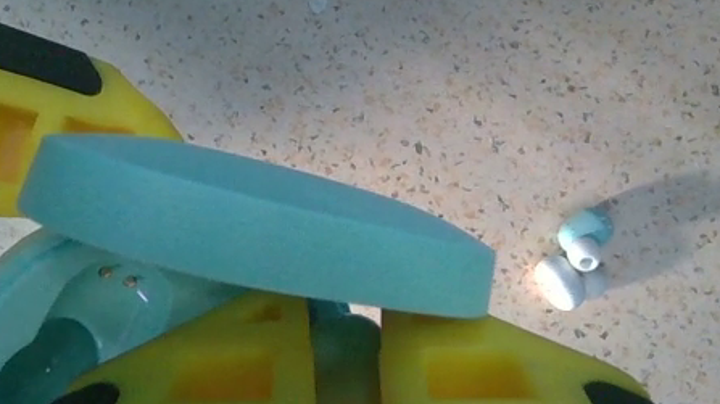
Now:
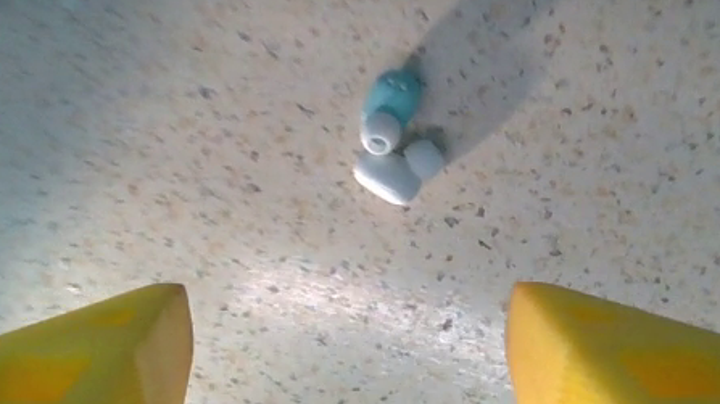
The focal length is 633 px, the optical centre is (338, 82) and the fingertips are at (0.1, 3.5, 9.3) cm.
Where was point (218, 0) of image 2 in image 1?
[469, 83]
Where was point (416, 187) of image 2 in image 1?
[581, 301]
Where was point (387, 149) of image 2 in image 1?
[589, 269]
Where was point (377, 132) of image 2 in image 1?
[589, 254]
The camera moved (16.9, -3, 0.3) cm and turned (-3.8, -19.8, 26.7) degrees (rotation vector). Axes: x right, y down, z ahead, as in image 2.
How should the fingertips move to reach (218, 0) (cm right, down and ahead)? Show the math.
In image 1: (469, 83)
Lens distortion: small
Corrected for the turn = (469, 83) rotated by (3.8, 19.8, -26.7) degrees = (691, -84)
Shift in x = 691 − 218 = 473 px
Pixels from centre = 691 − 338 = 353 px
Depth = (focal length × move right − pixels from centre × move ahead) ÷ shift = (633 × 16.9 − 353 × 0.3) ÷ 473 = (10697.7 − 105.9) ÷ 473 = 10591.8 ÷ 473 = 22.4 cm
Right of the camera = (x − centre x) × depth ÷ focal length = (218 − 338) × 22.4 ÷ 633 = -4.2 cm
Down from the camera = (y − centre y) × depth ÷ focal length = (0 − 82) × 22.4 ÷ 633 = -2.9 cm
Offset = (right, down, depth) − fingertips = (-4.2, -2.9, 22.4) − (0.1, 3.5, 9.3) = (-4.3, -6.4, 13.1) cm
Between the fingers? no
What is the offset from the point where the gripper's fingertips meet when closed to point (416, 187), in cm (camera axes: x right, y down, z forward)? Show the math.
In image 1: (581, 301)
Lens distortion: small
Corrected for the turn = (581, 301) rotated by (3.8, 19.8, -26.7) degrees = (959, 85)
Shift in x = 959 − 416 = 543 px
Pixels from centre = 959 − 338 = 621 px
Depth = (focal length × move right − pixels from centre × move ahead) ÷ shift = (633 × 16.9 − 621 × 0.3) ÷ 543 = (10697.7 − 186.3) ÷ 543 = 10511.4 ÷ 543 = 19.4 cm
Right of the camera = (x − centre x) × depth ÷ focal length = (416 − 338) × 19.4 ÷ 633 = 2.4 cm
Down from the camera = (y − centre y) × depth ÷ focal length = (187 − 82) × 19.4 ÷ 633 = 3.2 cm
Offset = (right, down, depth) − fingertips = (2.4, 3.2, 19.4) − (0.1, 3.5, 9.3) = (2.3, -0.3, 10.1) cm
Between the fingers? no
